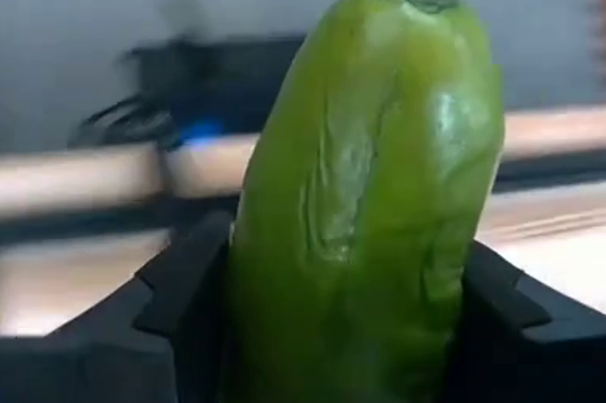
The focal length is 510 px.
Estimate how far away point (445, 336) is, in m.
0.08
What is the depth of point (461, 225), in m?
0.07
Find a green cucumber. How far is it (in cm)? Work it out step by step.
Location: (369, 200)
Edges: (244, 183), (472, 241)
Size in pixels = √((472 - 244)² + (241 - 183)²) = 235 px
Actual size ≈ 3.6 cm
Depth = focal length × actual size / size in pixels = 510 × 3.6 / 235 = 7.8 cm
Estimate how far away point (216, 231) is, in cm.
9.3
